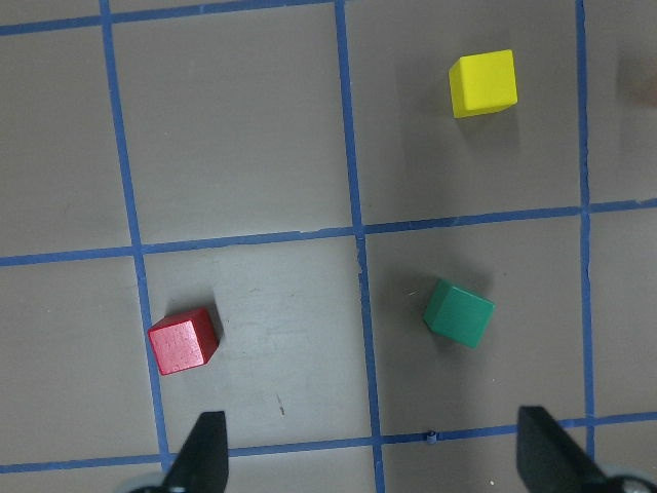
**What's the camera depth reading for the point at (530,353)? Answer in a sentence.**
It's 0.524 m away.

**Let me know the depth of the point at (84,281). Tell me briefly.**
Depth: 0.518 m.

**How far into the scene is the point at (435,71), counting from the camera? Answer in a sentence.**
Its depth is about 0.489 m.

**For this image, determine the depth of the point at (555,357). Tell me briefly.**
About 0.524 m from the camera.

